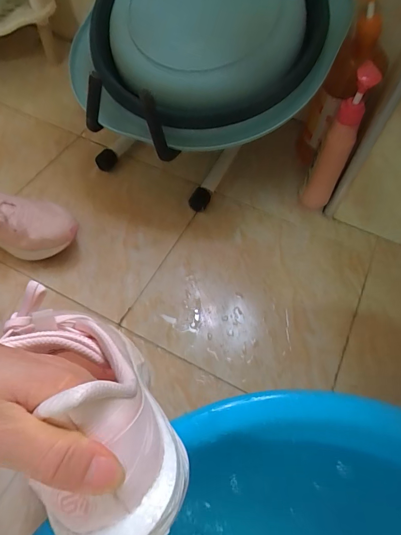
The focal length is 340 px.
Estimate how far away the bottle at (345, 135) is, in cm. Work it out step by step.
Endpoints: (374, 64), (309, 209)
True size ≈ 25.3 cm
Size in pixels = √((374 - 309)² + (209 - 64)²) = 159 px
Distance = focal length × true size / size in pixels = 340 × 25.3 / 159 = 54.1 cm
